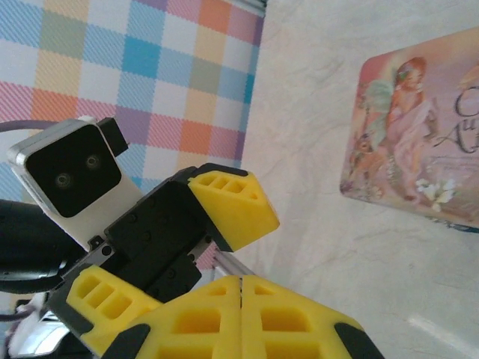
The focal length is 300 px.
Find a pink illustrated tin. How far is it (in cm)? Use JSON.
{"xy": [412, 161], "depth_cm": 30.5}
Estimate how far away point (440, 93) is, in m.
0.287
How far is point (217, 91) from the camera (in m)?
0.845
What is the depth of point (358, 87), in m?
0.377
